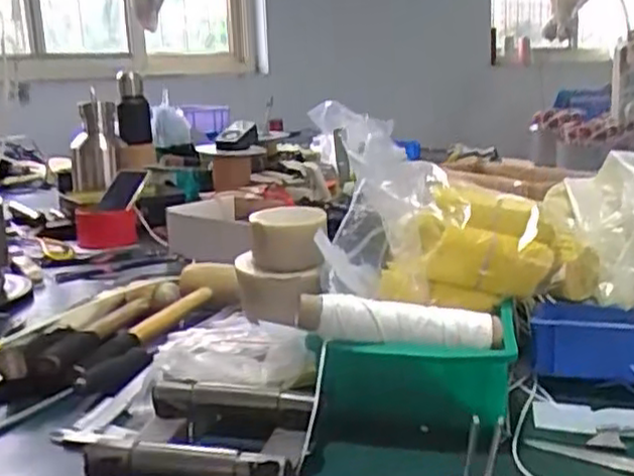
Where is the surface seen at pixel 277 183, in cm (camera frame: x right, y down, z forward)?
(-7.9, -11.1, 146.7)

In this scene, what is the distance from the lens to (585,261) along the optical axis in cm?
70.9

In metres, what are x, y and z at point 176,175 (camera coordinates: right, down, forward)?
(-0.278, -0.123, 1.452)

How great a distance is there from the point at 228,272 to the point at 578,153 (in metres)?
0.885

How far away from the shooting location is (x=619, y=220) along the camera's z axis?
2.479 feet

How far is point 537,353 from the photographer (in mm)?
677

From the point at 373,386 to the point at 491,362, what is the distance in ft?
0.328

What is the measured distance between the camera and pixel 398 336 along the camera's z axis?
620 millimetres

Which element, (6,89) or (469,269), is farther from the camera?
(6,89)

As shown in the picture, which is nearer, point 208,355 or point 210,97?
point 208,355

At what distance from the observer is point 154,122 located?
1763mm

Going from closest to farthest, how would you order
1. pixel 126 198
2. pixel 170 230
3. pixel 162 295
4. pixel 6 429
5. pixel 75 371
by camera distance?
pixel 6 429 < pixel 75 371 < pixel 162 295 < pixel 170 230 < pixel 126 198

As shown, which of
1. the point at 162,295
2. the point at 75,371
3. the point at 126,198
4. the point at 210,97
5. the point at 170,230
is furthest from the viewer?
the point at 210,97

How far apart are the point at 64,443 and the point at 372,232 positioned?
0.331 m

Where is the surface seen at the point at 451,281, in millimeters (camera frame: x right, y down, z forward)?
(129, 42, 695)

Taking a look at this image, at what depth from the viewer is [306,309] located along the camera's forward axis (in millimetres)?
607

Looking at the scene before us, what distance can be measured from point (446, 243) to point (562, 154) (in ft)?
3.092

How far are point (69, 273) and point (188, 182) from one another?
0.405 metres

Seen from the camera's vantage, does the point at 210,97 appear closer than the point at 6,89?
No

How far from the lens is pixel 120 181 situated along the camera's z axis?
129.6 cm

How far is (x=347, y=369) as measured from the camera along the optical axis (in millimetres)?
604

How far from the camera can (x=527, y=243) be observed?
682 millimetres

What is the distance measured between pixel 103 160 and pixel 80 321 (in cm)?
74.7
